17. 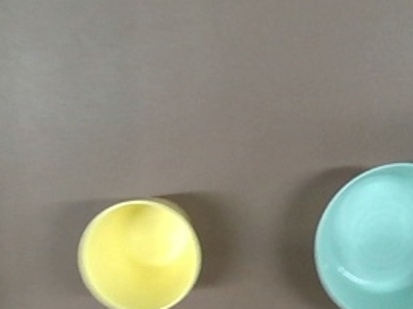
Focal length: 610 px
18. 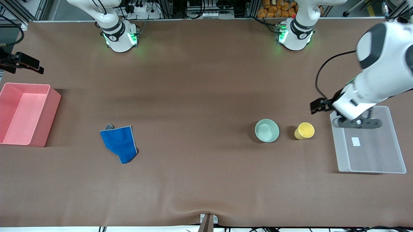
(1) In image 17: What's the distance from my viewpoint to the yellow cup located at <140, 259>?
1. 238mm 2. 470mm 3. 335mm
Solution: 2
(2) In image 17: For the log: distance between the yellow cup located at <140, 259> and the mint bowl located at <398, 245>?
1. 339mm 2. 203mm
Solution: 2
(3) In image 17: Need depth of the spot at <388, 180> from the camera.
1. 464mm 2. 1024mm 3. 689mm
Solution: 1
